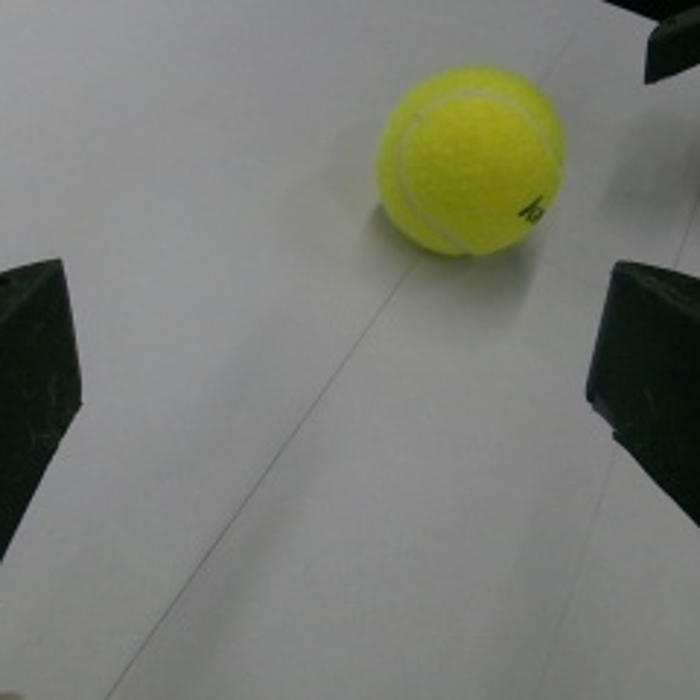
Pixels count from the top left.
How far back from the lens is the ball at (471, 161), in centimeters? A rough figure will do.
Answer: 20 centimeters
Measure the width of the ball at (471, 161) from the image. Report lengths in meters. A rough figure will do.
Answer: 0.06 meters
